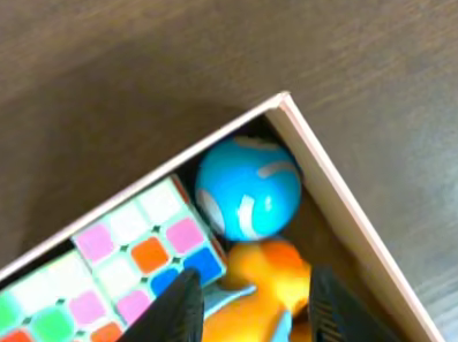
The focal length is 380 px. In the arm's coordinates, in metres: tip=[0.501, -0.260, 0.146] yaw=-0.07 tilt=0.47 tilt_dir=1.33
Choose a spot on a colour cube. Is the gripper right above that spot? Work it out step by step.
Colour cube: pixel (149, 240)
Spot straight below the gripper: (241, 222)
Gap right in the image: about -0.045 m
Gap up in the image: about -0.009 m
Image right, in the arm's axes = (cos(yaw), sin(yaw)) = (cos(-0.07), sin(-0.07)) = (0.998, -0.070)
Image up, in the arm's axes = (-sin(yaw), cos(yaw)) = (0.070, 0.998)
Move = gap right * image right + gap up * image up = -0.045 * (0.998, -0.070) + (-0.009) * (0.070, 0.998) = (-0.046, -0.006) m
Target = tip + move = (0.501, -0.260) + (-0.046, -0.006) = (0.455, -0.266) m
Distance to move = sqrt((-0.046)^2 + (-0.006)^2) = 0.046 m
Lined up (within 0.02 m)? 0.046 >= 0.02, so no
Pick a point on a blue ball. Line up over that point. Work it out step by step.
Blue ball: pixel (249, 183)
Spot straight below the gripper: (241, 222)
Gap right in the image: about 0.004 m
Gap up in the image: about 0.019 m
Image right, in the arm's axes = (cos(yaw), sin(yaw)) = (cos(-0.07), sin(-0.07)) = (0.998, -0.070)
Image up, in the arm's axes = (-sin(yaw), cos(yaw)) = (0.070, 0.998)
Move = gap right * image right + gap up * image up = 0.004 * (0.998, -0.070) + 0.019 * (0.070, 0.998) = (0.005, 0.019) m
Target = tip + move = (0.501, -0.260) + (0.005, 0.019) = (0.506, -0.241) m
Distance to move = sqrt(0.005^2 + 0.019^2) = 0.01965 m
Lined up before moving (within 0.02 m)? 0.01965 < 0.02, so yes
